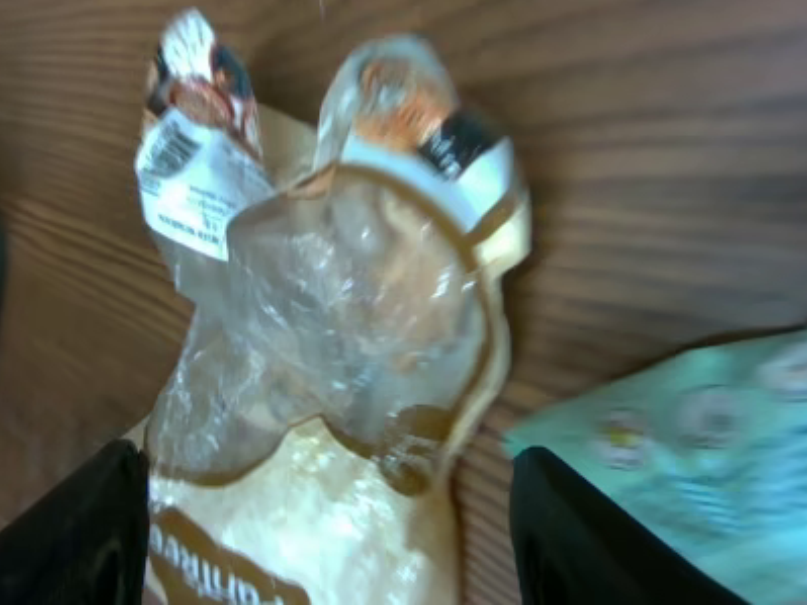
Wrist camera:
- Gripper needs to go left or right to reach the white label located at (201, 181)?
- left
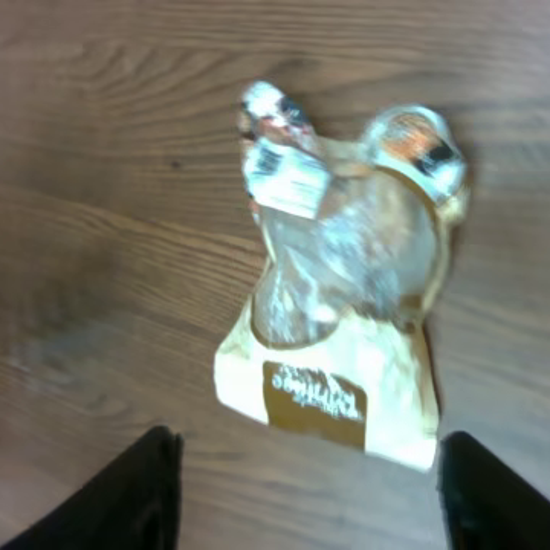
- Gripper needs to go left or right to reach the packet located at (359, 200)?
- right
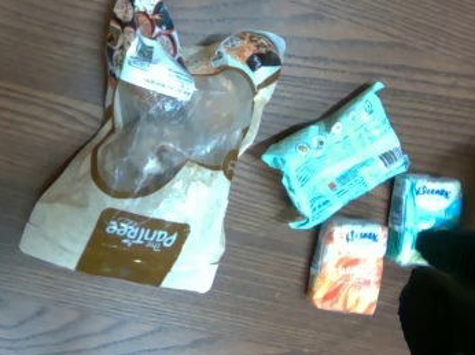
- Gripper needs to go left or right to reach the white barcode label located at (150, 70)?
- left
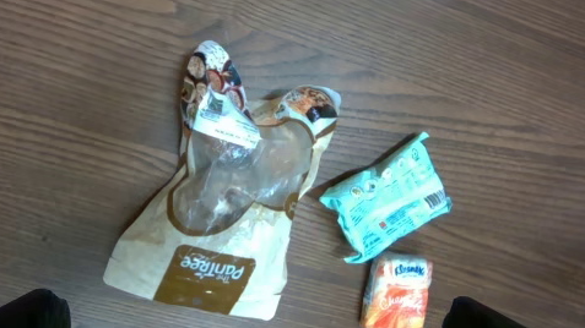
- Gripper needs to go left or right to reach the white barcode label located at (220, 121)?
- left
